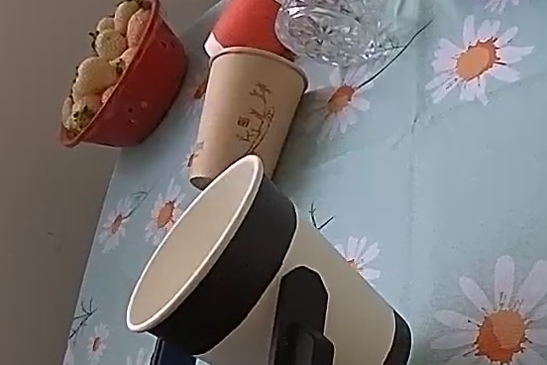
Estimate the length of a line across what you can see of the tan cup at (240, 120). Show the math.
Physical span: about 5.9 cm
Edges: (201, 112), (288, 130)
Apparent span = sqrt((288 - 201)^2 + (130 - 112)^2) = 89 px
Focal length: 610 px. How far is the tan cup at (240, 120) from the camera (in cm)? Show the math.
Distance = focal length * physical span / apparent span = 610 * 5.9 / 89 = 40.4 cm
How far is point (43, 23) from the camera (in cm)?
87.9
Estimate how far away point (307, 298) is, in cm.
19.5
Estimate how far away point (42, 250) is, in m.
0.825
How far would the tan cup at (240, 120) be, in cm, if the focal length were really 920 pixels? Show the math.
Distance = focal length * physical span / apparent span = 920 * 5.9 / 89 = 61.0 cm
